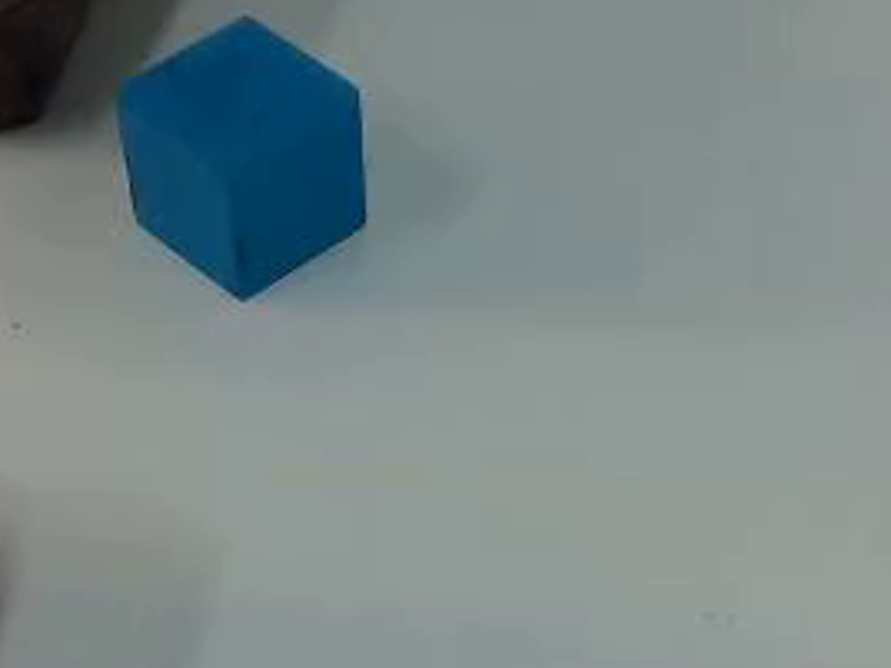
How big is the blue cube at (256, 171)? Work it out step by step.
Physical span ≈ 6.8 cm
Edge pixels: (188, 43), (305, 263)
Span in pixels = √((305 - 188)² + (263 - 43)²) = 249 px
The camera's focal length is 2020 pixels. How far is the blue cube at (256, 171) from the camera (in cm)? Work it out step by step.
Distance from the camera = focal length · physical span / span in pixels = 2020 · 6.8 / 249 = 55.2 cm
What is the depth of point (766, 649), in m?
0.488
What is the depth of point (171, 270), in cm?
58.2
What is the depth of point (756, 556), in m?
0.508
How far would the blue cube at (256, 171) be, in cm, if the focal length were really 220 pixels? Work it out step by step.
Distance from the camera = focal length · physical span / span in pixels = 220 · 6.8 / 249 = 6.0 cm
